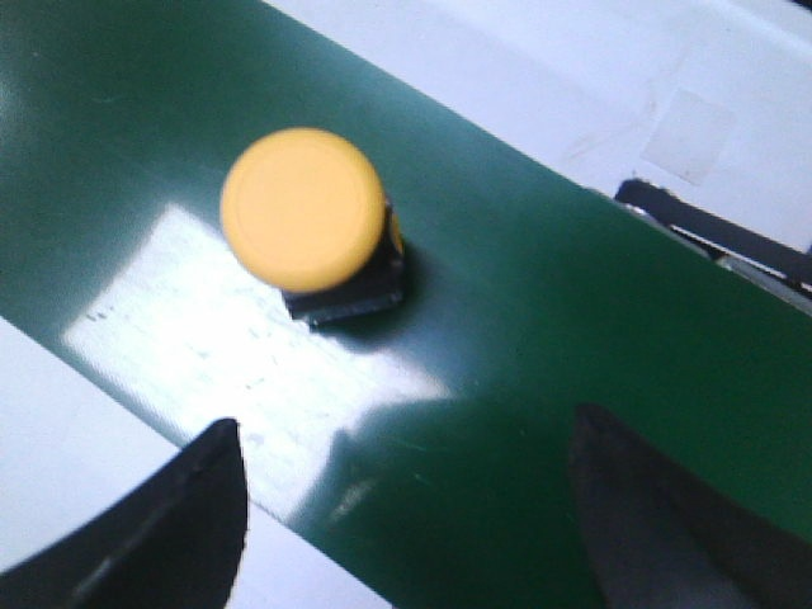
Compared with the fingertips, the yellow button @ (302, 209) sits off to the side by 2.6 centimetres left.
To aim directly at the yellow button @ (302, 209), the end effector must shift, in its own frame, up.
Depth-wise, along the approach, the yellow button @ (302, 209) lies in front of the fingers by 4.0 centimetres.
